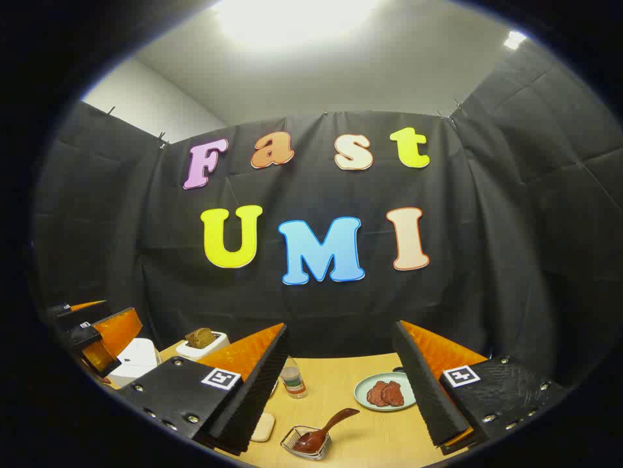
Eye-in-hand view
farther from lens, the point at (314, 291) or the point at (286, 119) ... point at (286, 119)
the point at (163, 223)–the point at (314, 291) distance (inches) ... 33.6
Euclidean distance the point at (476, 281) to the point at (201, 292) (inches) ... 50.0
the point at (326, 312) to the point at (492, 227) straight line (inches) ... 32.0
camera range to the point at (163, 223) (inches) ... 34.8
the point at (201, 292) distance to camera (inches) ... 35.1
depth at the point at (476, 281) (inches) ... 26.4
